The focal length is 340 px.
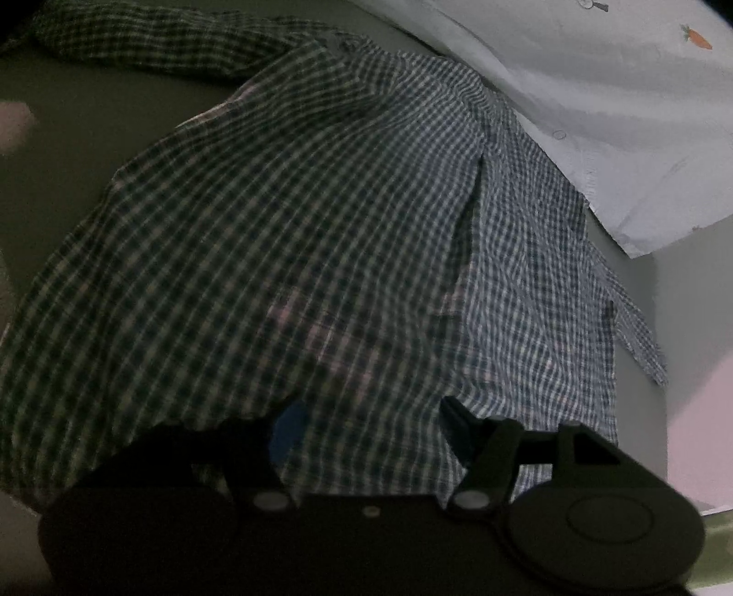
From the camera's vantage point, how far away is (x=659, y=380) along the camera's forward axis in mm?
557

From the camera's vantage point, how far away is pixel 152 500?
4.8cm

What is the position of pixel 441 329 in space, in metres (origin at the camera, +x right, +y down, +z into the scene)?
(0.047, 0.008, 0.234)

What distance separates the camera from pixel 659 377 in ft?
1.819

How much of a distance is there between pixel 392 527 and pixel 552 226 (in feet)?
1.439

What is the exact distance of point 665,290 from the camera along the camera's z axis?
2.071 feet

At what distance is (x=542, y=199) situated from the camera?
399 mm

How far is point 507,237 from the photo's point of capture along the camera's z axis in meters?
0.309

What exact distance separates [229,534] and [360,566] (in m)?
0.022

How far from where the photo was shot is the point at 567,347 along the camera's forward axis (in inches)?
12.69

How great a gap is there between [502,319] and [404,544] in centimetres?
25.1

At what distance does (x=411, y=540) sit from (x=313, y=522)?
0.017 m

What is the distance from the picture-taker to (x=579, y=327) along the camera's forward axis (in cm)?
34.4

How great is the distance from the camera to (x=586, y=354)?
34.0cm

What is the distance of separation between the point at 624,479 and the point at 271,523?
0.240 feet

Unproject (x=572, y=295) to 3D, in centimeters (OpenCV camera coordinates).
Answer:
(23.4, -2.7, 35.4)

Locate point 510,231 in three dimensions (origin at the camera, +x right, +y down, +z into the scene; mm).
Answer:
(136, -86, 315)

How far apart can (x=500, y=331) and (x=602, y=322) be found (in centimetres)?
24.9
